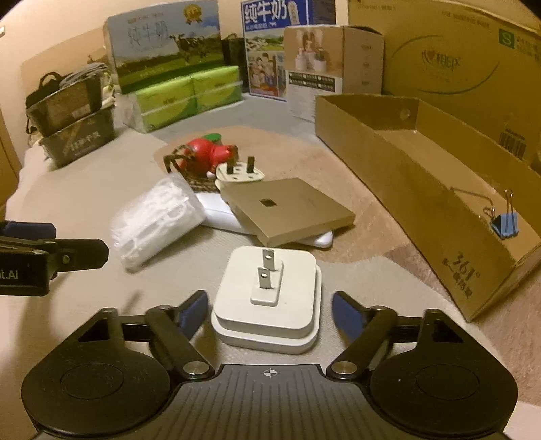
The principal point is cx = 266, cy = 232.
Input: What translation vector, in centimeters, points from the camera to the white two-prong power adapter? Axes: x right, y down, z forward.
Output: (-0.1, 3.9, 13.4)
